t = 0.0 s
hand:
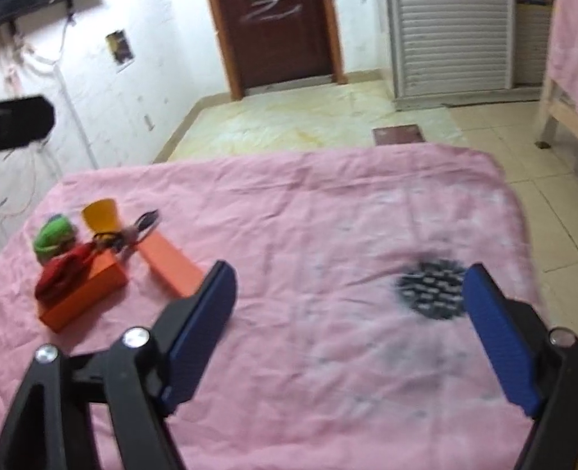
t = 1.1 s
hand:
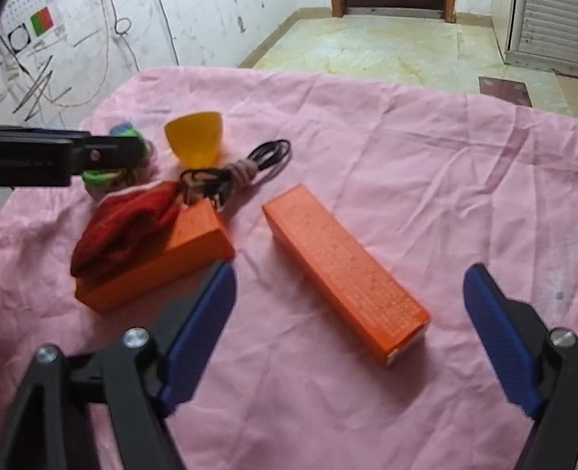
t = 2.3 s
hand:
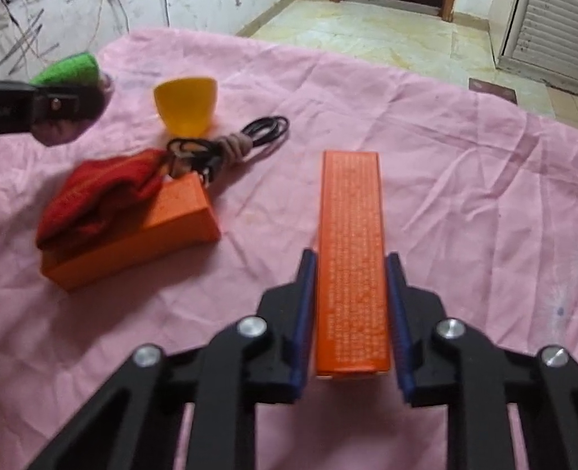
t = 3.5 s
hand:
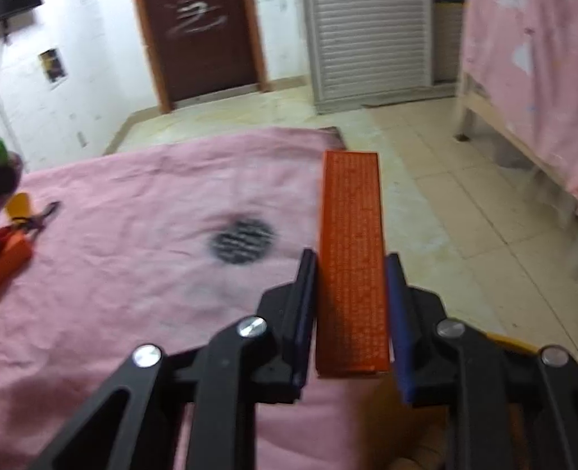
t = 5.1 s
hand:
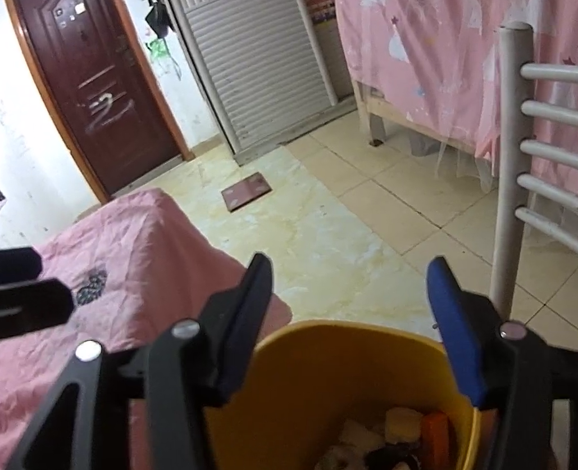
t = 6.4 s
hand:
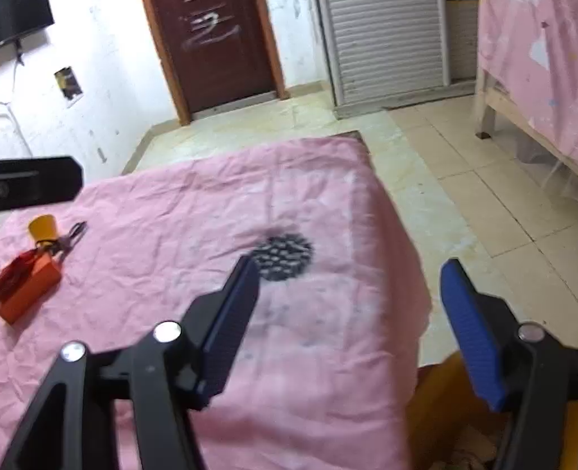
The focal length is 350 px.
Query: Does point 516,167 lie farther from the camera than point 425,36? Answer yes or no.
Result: no
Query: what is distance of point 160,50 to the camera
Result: 221.3 centimetres
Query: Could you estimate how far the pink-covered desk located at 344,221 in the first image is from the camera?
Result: 26.4 centimetres
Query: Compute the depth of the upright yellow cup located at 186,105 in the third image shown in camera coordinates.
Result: 18.6 centimetres
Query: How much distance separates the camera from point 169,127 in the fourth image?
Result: 233.6 centimetres
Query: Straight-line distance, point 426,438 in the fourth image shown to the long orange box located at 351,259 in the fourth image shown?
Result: 38.6 centimetres
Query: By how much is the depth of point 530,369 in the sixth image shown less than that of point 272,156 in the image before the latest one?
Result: 207.9 centimetres
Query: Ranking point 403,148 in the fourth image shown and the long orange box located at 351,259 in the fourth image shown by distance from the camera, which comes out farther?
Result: point 403,148 in the fourth image shown
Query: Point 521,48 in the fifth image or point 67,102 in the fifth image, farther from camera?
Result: point 67,102 in the fifth image
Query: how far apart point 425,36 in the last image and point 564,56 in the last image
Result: 109.1 centimetres
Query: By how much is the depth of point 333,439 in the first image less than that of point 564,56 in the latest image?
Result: 62.8 centimetres
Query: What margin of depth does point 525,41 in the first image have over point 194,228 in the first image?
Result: 118.4 centimetres
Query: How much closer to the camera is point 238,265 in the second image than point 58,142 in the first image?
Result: 101.6 centimetres
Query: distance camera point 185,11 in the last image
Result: 211.3 centimetres
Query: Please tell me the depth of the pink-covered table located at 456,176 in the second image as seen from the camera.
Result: 17.5 centimetres
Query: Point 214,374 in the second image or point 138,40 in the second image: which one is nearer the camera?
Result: point 214,374 in the second image
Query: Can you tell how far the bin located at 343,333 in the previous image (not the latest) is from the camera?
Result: 31.7 centimetres
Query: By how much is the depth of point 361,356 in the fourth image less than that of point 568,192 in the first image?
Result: 102.0 centimetres
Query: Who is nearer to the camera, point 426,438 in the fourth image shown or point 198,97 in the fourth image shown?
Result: point 426,438 in the fourth image shown
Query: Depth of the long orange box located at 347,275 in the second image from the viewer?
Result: 13.5 centimetres
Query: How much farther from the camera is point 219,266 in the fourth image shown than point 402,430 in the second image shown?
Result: 13.0 centimetres
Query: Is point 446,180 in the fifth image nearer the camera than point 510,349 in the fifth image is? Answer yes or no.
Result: no
